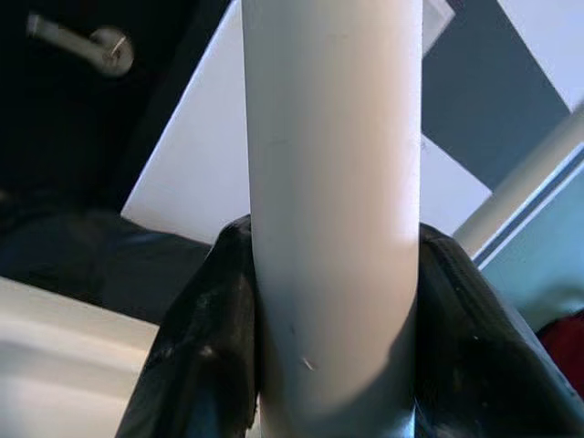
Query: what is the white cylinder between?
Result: it's between the two dark gripper fingers.
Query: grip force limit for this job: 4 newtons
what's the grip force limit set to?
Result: 4 newtons
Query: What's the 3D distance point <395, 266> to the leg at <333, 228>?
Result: 0.5 inches.
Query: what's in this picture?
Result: a close-up of a smooth white cylinder between two dark gripper fingers, with pale and dark panels and another light-coloured bar blurred behind it.
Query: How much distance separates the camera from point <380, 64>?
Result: 2.4 inches.
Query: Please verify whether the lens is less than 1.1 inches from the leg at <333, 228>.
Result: No.
